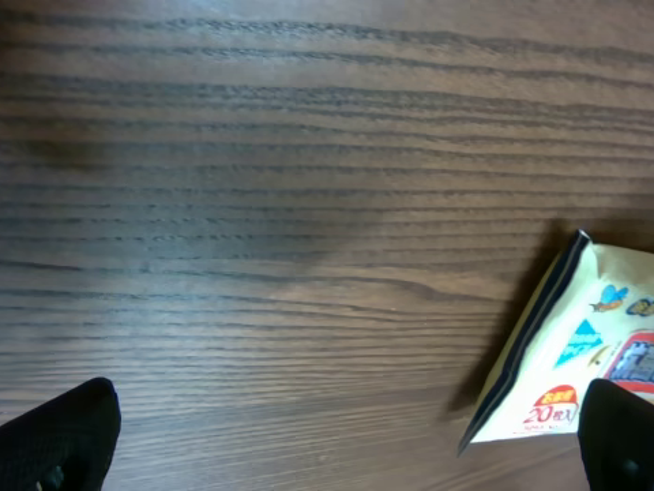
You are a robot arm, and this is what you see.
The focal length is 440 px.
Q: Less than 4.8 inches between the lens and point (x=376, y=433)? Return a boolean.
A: False
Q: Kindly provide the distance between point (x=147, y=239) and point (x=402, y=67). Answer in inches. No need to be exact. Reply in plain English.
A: distance from point (x=147, y=239) to point (x=402, y=67) is roughly 4 inches
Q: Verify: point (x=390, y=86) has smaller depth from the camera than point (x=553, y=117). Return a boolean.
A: True
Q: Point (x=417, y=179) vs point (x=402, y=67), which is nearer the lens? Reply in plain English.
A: From the camera's viewpoint, the closer of point (x=417, y=179) and point (x=402, y=67) is point (x=402, y=67).
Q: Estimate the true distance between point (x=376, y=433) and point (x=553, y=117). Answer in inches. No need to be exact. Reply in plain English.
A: Measured point to point, point (x=376, y=433) and point (x=553, y=117) are 7 inches apart.
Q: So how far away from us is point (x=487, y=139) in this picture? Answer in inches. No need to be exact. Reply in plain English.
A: Measured from the camera, point (x=487, y=139) is 6 inches away.
